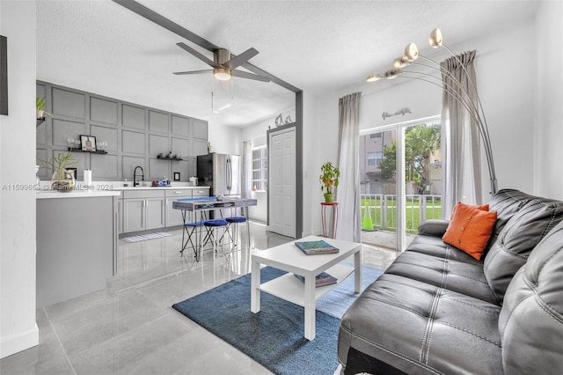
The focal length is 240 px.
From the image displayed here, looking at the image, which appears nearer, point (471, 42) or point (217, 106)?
point (471, 42)

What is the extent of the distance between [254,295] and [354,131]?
3.17 metres

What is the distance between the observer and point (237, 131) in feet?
23.7

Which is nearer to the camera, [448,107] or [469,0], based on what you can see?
[469,0]

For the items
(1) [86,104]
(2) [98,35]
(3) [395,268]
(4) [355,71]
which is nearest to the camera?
(3) [395,268]

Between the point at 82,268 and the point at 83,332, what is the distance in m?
0.75

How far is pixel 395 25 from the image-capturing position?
8.63 feet

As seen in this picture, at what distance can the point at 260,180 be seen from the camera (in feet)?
22.5

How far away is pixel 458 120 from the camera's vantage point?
293 cm

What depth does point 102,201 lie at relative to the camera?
233 centimetres

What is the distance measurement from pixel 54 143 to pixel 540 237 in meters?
6.22

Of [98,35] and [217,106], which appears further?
[217,106]

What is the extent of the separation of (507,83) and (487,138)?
0.87 meters

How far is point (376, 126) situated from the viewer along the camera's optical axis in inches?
152

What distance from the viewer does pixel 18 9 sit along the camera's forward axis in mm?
1513

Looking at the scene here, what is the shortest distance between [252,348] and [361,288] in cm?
126

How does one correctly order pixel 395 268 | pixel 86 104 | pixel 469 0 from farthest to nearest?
pixel 86 104
pixel 469 0
pixel 395 268

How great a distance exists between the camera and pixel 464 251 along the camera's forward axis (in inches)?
73.7

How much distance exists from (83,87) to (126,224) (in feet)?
8.53

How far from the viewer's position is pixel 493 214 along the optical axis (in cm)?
178

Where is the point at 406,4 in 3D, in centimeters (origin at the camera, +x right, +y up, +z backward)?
(123, 179, -235)

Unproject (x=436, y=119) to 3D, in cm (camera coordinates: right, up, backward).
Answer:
(212, 93, -327)

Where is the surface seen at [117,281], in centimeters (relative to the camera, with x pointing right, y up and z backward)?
(-173, -99, -252)
